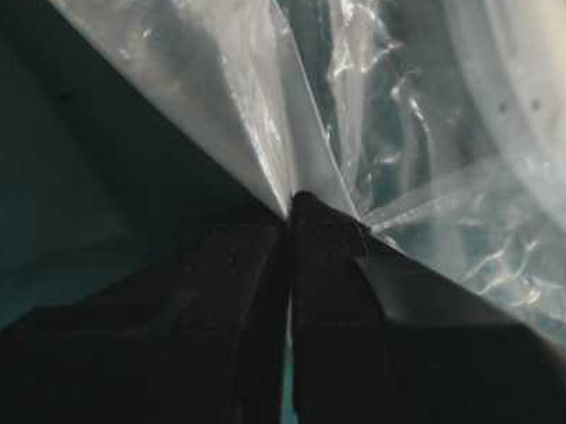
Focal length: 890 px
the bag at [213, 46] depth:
15.8 cm.
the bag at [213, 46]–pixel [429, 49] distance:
4.4 cm.
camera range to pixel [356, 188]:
17.1 cm.
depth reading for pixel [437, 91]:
17.5 cm.
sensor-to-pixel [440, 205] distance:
17.9 cm.
